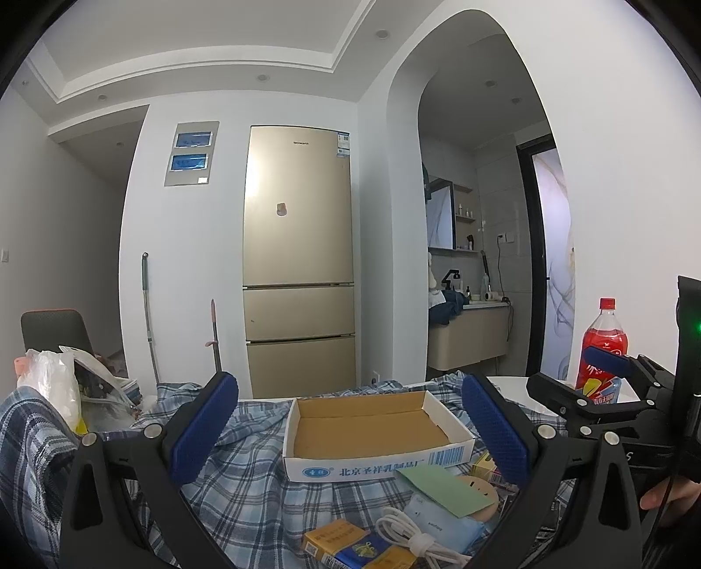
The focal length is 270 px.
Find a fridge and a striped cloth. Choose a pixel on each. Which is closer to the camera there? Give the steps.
Fridge: pixel (298, 240), depth ≈ 120.7 cm
Striped cloth: pixel (259, 514), depth ≈ 19.8 cm
Compare the depths: 19.8 < 120.7
Closer to the camera: striped cloth
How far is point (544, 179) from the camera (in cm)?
157.4
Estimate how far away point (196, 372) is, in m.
1.49
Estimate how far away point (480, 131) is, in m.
1.88
